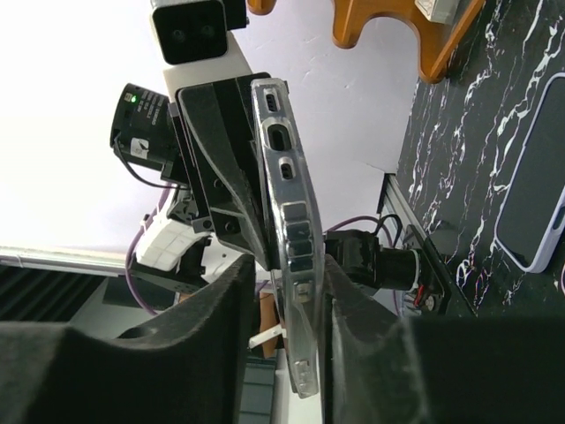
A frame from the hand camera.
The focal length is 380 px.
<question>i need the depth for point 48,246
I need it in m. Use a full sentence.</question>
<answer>The estimated depth of point 48,246 from the camera is 0.94 m.</answer>
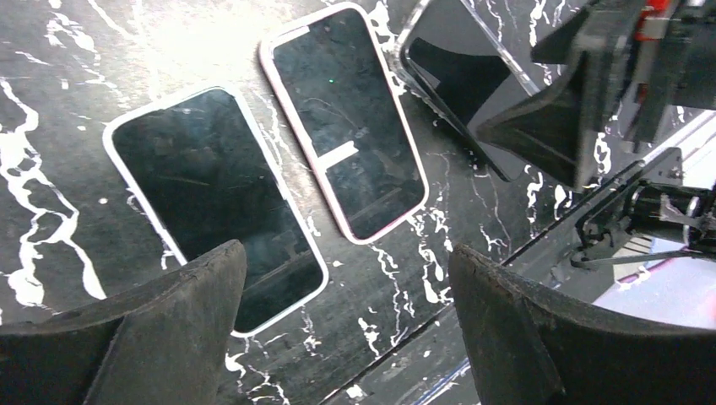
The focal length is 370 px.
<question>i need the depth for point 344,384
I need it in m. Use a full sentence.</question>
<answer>The estimated depth of point 344,384 from the camera is 0.29 m.</answer>
